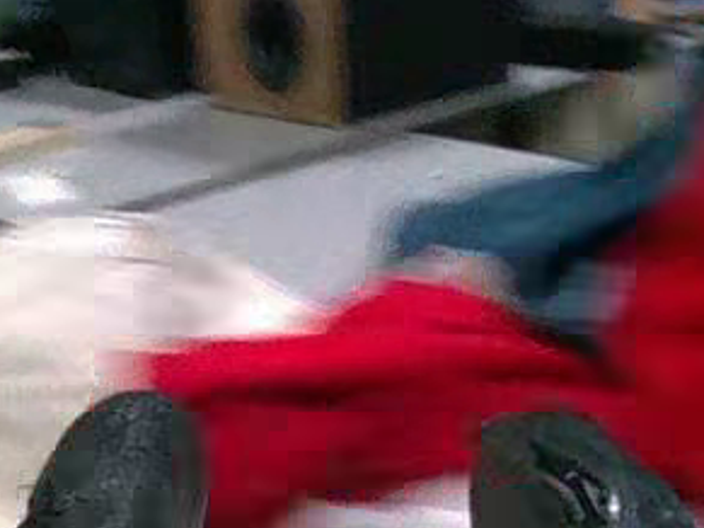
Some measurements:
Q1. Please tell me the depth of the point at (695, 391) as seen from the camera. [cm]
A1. 29 cm

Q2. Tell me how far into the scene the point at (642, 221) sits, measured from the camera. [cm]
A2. 32 cm

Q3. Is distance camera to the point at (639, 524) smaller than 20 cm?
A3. Yes

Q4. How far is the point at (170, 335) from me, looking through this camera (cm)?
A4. 34 cm

